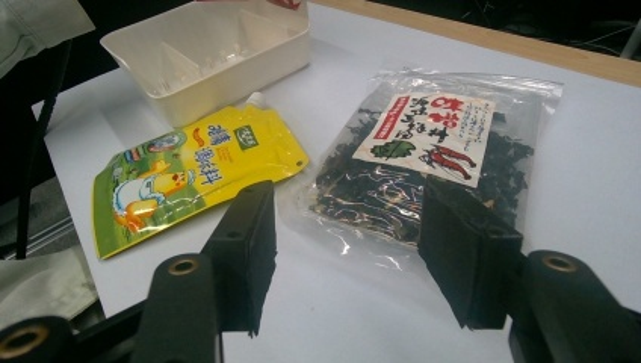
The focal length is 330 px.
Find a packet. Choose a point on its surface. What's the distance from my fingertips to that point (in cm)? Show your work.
Where the fingertips would meet: pixel (345, 206), depth: about 11.2 cm
Packet: pixel (173, 177), depth: about 30.7 cm
Ahead = object depth - fingertip depth = 30.7 - 11.2 = 19.5 cm
Right of the fingertips: about -14.6 cm
Down from the fingertips: about -1.3 cm
Straight-line distance = sqrt(ahead^2 + right^2 + down^2) = sqrt(19.5^2 + (-14.6)^2 + (-1.3)^2) = 24.4 cm
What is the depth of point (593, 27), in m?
1.540
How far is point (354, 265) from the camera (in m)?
0.242
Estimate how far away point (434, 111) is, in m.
0.309
